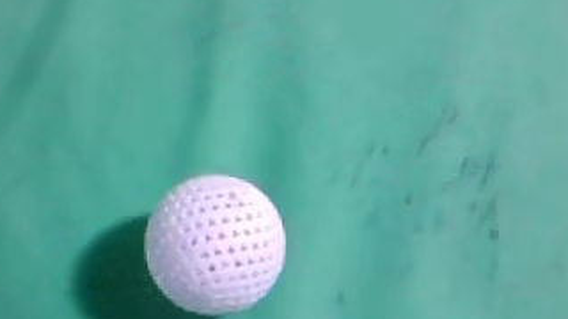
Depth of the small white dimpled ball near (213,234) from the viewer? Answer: 22.8 centimetres, roughly.
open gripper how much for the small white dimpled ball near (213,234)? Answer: 3.8 centimetres or so.
